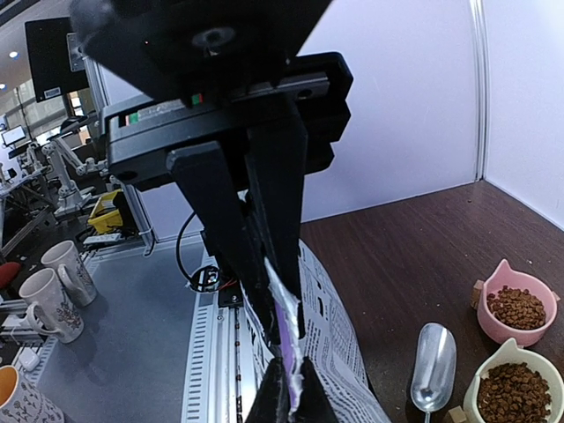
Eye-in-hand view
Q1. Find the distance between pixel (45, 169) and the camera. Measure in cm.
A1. ~293.9 centimeters.

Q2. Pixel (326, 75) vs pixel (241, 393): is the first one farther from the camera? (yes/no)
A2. No.

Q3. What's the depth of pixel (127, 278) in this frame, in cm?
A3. ~64.6 centimeters.

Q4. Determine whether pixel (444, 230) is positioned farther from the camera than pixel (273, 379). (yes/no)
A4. Yes.

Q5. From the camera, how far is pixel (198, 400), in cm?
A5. ~35.3 centimeters.

